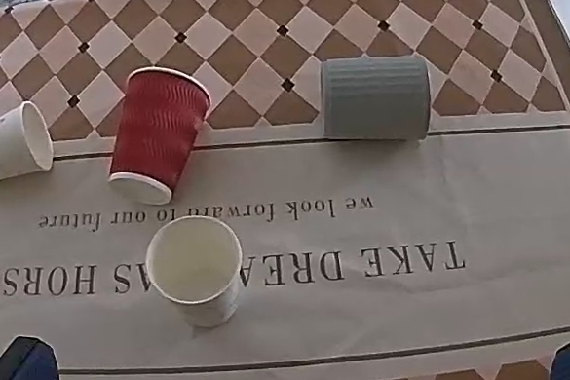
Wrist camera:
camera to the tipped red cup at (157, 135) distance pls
54.7 cm
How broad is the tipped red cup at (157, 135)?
7.6 cm
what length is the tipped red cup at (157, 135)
13.0 cm
